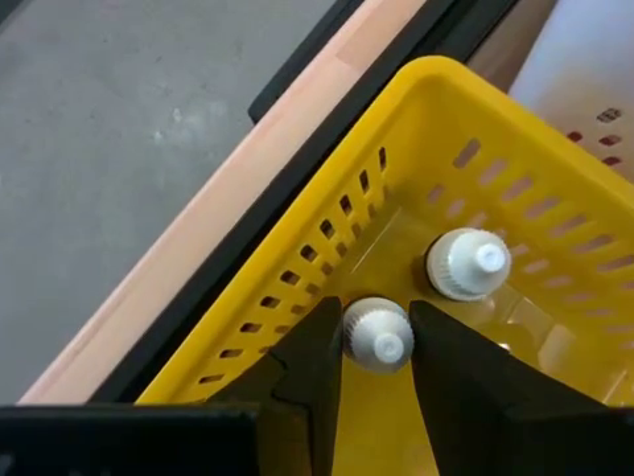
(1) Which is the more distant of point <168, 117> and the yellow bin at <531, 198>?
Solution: point <168, 117>
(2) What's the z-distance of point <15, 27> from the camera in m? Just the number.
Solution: 1.119
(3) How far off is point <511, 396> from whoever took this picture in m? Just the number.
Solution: 0.060
